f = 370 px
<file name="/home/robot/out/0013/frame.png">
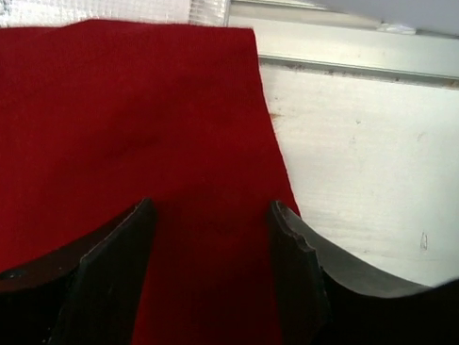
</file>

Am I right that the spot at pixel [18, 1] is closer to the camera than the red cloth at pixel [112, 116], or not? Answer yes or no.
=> No
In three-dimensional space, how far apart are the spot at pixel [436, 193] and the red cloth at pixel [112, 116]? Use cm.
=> 13.9
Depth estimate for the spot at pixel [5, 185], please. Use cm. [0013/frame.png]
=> 15.0
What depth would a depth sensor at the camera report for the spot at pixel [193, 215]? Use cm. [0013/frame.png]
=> 14.5
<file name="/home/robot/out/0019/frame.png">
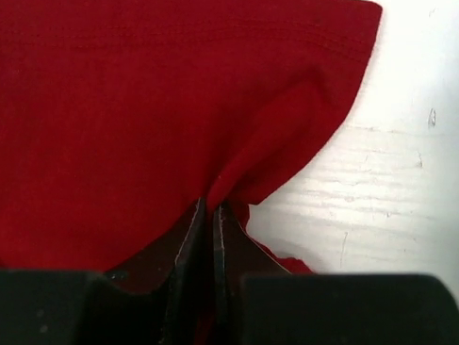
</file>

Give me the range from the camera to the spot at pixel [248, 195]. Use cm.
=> 14.4
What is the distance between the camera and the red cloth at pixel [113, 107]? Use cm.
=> 14.8
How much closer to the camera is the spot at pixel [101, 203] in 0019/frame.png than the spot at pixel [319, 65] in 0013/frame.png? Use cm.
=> 3.8
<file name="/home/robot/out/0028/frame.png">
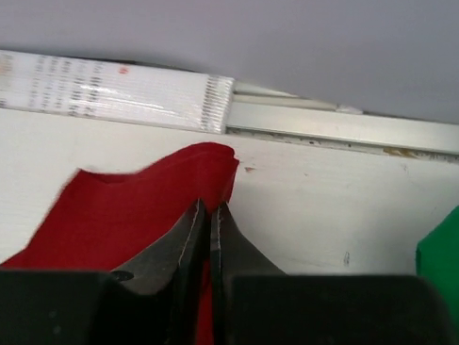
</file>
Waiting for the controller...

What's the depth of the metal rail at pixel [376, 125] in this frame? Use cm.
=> 26.0
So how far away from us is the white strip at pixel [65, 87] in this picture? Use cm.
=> 29.9
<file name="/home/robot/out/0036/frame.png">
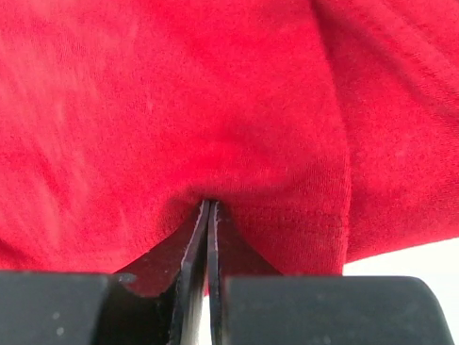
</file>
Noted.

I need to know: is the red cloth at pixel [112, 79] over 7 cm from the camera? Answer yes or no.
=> Yes
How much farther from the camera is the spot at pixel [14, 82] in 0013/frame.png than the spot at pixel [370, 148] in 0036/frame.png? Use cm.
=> 3.5
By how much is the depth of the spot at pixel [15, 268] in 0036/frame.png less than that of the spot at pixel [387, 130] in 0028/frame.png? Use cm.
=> 8.8
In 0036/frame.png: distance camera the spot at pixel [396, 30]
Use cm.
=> 11.1
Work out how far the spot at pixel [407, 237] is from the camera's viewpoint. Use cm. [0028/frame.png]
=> 21.7
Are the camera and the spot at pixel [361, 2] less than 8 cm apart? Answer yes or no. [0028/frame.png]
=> No
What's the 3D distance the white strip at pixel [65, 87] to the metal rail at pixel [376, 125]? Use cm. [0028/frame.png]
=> 24.4
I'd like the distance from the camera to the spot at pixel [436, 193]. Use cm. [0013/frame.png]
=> 15.4
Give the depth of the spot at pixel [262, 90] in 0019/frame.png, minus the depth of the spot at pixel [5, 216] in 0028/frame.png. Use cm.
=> -11.9
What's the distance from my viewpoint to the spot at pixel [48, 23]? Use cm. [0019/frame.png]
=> 15.2
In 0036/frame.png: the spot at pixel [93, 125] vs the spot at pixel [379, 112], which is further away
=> spot at pixel [93, 125]
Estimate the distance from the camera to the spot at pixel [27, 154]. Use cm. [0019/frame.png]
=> 14.8
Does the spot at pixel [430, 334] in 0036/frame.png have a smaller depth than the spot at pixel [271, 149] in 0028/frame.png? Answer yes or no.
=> Yes
